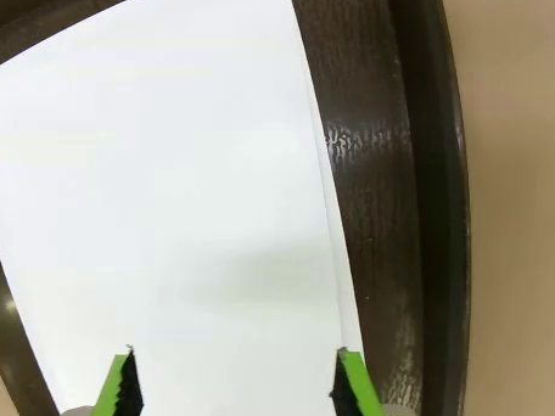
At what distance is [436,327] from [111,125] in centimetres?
18.3

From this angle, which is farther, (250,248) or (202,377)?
(202,377)

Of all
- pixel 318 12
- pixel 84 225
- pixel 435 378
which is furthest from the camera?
pixel 84 225

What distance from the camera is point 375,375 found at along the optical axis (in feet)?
0.669

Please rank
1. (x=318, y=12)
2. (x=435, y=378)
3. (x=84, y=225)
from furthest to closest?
(x=84, y=225)
(x=435, y=378)
(x=318, y=12)

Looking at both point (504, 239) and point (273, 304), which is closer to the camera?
point (504, 239)

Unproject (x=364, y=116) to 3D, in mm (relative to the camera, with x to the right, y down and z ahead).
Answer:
(36, -38, 178)

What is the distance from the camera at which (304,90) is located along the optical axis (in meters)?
0.180

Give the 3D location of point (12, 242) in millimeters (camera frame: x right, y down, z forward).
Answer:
(-165, 20, 238)

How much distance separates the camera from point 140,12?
0.609 ft

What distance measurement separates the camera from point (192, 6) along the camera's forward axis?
7.11 inches

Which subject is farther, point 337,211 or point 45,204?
point 45,204

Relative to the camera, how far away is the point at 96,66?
0.198 m

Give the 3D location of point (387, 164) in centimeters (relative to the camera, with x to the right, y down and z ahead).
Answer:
(4.6, -1.8, 18.0)

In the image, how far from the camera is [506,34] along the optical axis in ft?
0.534

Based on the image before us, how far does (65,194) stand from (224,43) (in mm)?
119

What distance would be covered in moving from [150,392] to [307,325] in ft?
0.369

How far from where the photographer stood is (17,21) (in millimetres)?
198

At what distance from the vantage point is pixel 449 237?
179 millimetres

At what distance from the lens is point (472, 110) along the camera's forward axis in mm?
174

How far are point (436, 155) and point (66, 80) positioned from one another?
0.597 ft

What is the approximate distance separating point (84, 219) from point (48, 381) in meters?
0.137

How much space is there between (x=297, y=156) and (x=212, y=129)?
0.131 feet
